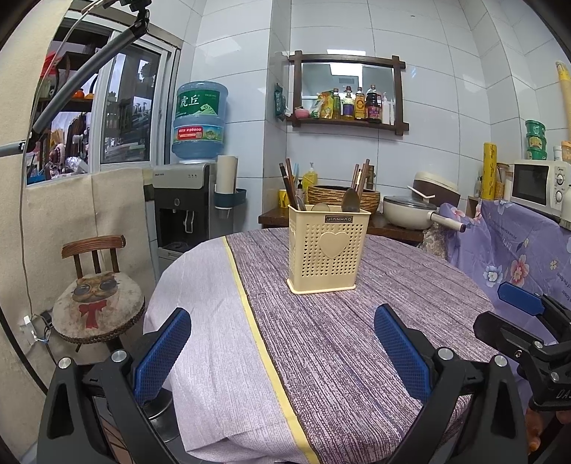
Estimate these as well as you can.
* **viewer distance to point (205, 266):** 494 mm
* **estimated depth of point (101, 346):** 474 mm
* **depth at point (380, 370):** 225 mm
* **distance point (464, 289) to point (458, 183):** 1151 mm
* **point (155, 168) distance from lens:** 922 mm
* **point (321, 377) distance to camera:** 221 mm
* **measured distance point (155, 168) to point (321, 377):** 1068 mm
